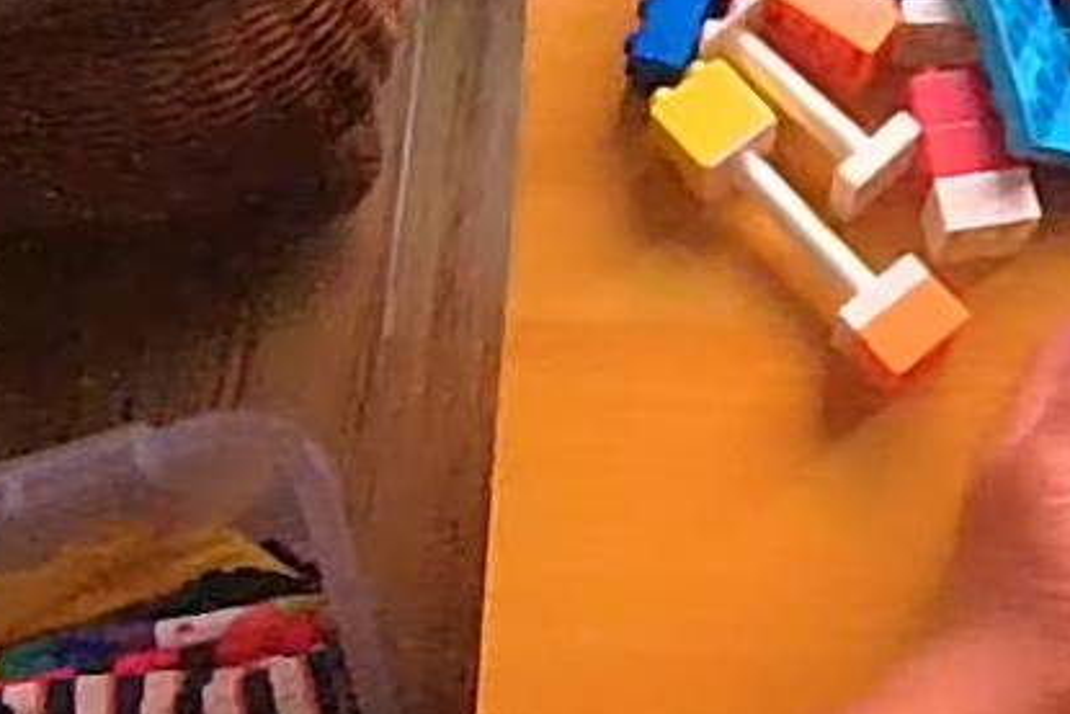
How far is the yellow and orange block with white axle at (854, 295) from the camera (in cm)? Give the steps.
Opposite edges: (663, 87), (929, 363)
Physical size ≈ 13.1 cm
Size in pixels = √((929 − 663)² + (363 − 87)²) = 383 px
Focal length ≈ 1560 px
Depth = focal length × physical size ÷ size in pixels = 1560 × 13.1 ÷ 383 = 53.4 cm
